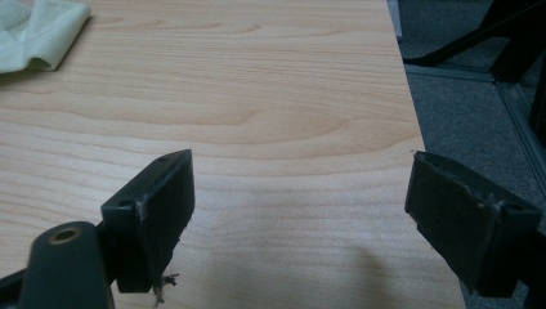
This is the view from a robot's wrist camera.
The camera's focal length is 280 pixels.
What's the depth to the light wood-grain desk near column 258, row 97, in centimetres? Just the number. 17.7
Work out how far the point at column 437, row 186 is from the camera's viewpoint. In centimetres, please. Just the number. 8.0
Is the camera more than 30 cm away from the crumpled pale green cloth near column 39, row 32? Answer yes or no. no
